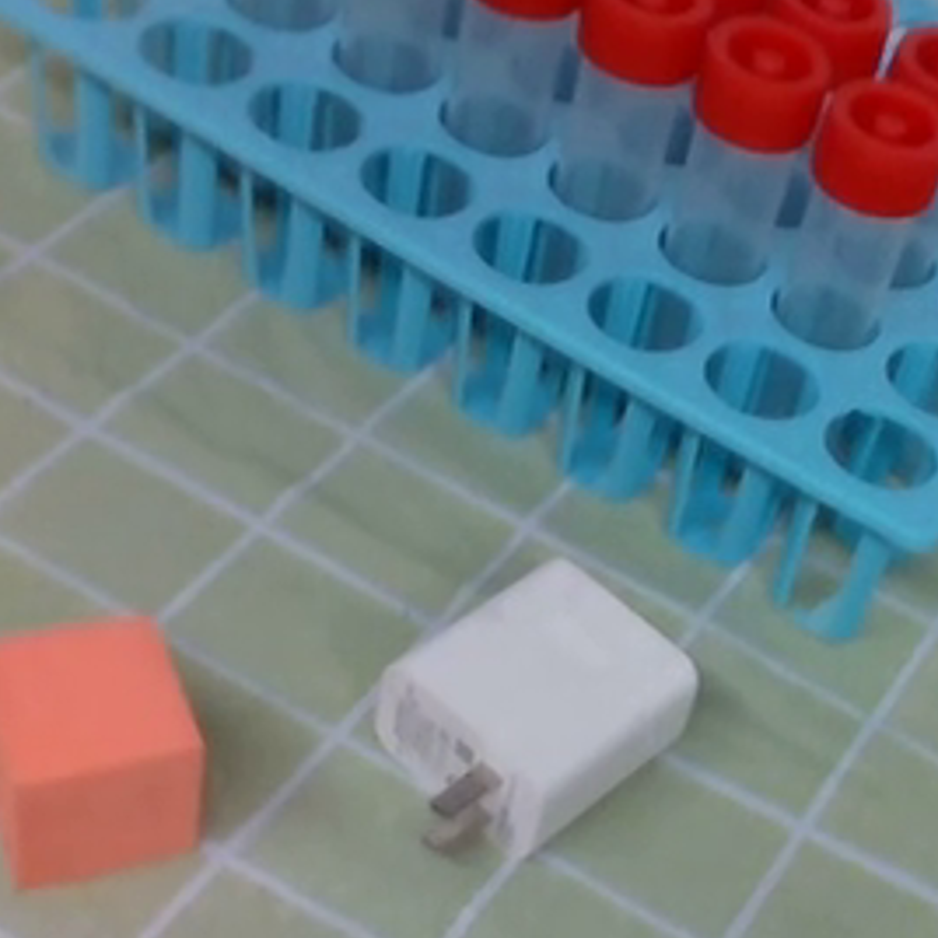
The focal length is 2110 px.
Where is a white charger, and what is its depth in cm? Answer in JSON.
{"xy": [547, 698], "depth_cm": 43.4}
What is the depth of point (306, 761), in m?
0.444
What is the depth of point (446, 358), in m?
0.525
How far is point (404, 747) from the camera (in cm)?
44.4
